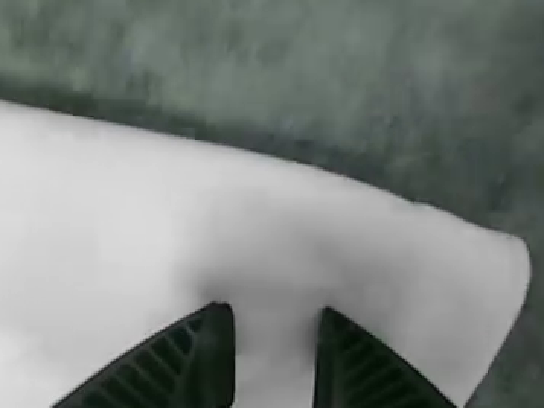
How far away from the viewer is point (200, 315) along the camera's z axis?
11.5 cm

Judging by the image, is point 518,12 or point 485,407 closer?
point 518,12

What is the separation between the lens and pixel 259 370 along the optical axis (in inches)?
4.88

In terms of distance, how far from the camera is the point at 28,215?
114 millimetres

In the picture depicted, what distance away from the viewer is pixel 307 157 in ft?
0.371

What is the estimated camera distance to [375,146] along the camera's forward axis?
4.45 inches

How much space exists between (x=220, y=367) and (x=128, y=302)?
2.1cm

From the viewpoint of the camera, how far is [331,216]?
0.382ft

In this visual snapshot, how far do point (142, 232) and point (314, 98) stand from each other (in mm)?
36

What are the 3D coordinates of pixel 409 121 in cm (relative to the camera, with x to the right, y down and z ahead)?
(2.2, -1.4, 11.2)

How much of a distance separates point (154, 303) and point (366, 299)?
3.7 centimetres

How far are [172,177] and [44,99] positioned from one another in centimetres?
2.3

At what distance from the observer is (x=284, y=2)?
10.6 cm

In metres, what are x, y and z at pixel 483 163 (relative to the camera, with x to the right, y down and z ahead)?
(0.035, -0.007, 0.115)

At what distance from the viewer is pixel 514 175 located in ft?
0.379

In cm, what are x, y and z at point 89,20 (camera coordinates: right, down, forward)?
(-2.8, -2.8, 10.5)

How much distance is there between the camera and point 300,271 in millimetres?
119
